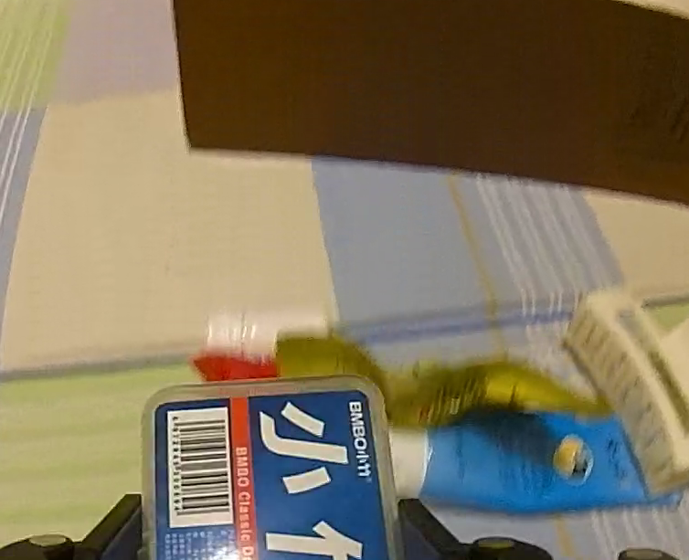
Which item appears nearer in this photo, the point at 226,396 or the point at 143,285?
the point at 226,396

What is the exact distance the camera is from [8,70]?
37.5 centimetres

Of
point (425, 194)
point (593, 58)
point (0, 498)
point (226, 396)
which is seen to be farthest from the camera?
point (425, 194)

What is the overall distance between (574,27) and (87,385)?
0.26 m

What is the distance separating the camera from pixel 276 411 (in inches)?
5.72

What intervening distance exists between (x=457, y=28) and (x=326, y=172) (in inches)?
4.01

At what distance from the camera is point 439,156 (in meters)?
0.35

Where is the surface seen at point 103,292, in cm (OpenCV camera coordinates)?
(-10.6, 0.4, 28.8)

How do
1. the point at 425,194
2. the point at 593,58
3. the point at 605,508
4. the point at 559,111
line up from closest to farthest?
the point at 605,508 → the point at 593,58 → the point at 559,111 → the point at 425,194

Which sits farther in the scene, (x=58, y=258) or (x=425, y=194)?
(x=425, y=194)

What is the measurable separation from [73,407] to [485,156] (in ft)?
0.76

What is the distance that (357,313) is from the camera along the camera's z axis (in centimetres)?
29.6

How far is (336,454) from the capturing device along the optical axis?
14.1 cm

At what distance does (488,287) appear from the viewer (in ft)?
1.02

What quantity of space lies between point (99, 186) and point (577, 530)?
0.888ft

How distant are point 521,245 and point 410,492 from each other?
0.486 ft

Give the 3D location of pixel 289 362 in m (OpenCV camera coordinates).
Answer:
(-0.017, 0.026, 0.214)

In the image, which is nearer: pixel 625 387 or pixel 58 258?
pixel 625 387

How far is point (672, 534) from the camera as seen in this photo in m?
0.25

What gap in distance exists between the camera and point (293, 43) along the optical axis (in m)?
0.29

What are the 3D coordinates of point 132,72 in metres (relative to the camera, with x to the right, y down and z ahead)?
(-0.123, -0.125, 0.379)

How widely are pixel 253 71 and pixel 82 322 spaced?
137mm

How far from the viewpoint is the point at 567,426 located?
26.6 centimetres
